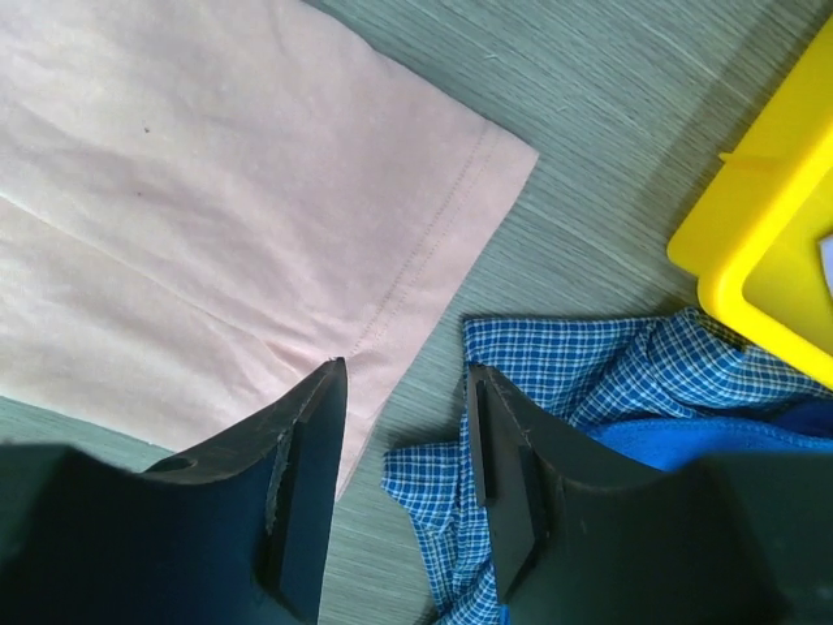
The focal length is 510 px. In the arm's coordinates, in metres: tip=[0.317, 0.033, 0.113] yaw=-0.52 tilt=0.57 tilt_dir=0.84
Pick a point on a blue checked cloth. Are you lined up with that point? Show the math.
Blue checked cloth: pixel (683, 367)
Going straight down, the gripper lands at: (386, 287)
Gap right in the picture ~ 0.129 m
Gap up in the picture ~ -0.030 m
Picture right, in the arm's axes = (cos(yaw), sin(yaw)) = (cos(-0.52), sin(-0.52)) = (0.868, -0.497)
Picture up, in the arm's axes = (-sin(yaw), cos(yaw)) = (0.497, 0.868)
Move = gap right * picture right + gap up * picture up = 0.129 * (0.868, -0.497) + (-0.030) * (0.497, 0.868) = (0.097, -0.090) m
Target = tip + move = (0.317, 0.033) + (0.097, -0.090) = (0.414, -0.057) m
Length of the move = sqrt(0.097**2 + (-0.090)**2) = 0.132 m
Lined up (within 0.02 m)? 0.132 >= 0.02, so no
